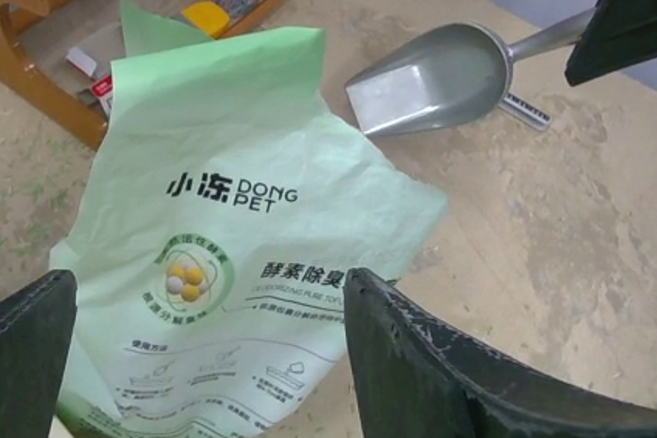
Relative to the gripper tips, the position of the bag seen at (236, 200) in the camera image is higher.
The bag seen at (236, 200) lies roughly 5.6in from the fingertips.
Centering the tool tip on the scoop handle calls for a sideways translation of 9.6in to the right.
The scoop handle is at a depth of 16.9in.
